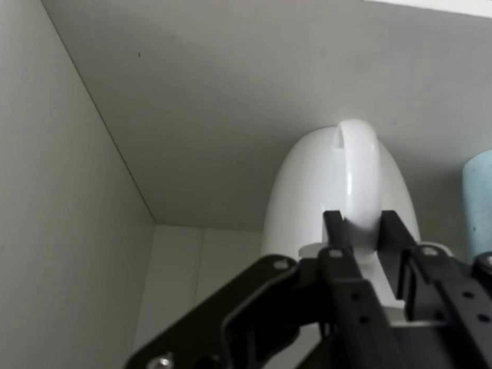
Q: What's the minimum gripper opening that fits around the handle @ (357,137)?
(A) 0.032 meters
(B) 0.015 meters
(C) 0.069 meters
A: B
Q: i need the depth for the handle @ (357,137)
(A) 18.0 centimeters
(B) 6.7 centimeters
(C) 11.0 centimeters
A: A
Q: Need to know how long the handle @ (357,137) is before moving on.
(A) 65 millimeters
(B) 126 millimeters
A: A
